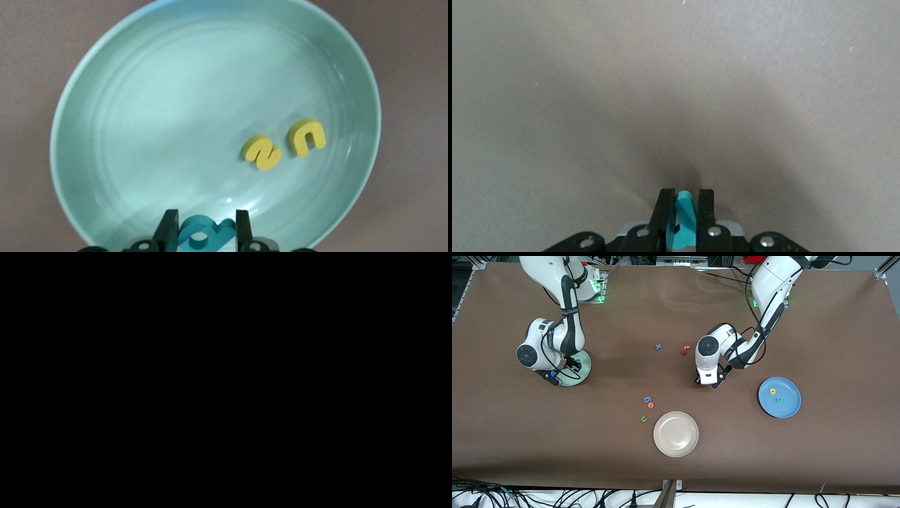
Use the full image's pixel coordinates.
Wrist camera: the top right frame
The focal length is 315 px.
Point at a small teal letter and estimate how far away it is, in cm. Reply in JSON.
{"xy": [684, 219], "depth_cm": 15.3}
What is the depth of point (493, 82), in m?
0.171
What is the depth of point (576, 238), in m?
0.110
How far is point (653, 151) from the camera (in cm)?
16.6
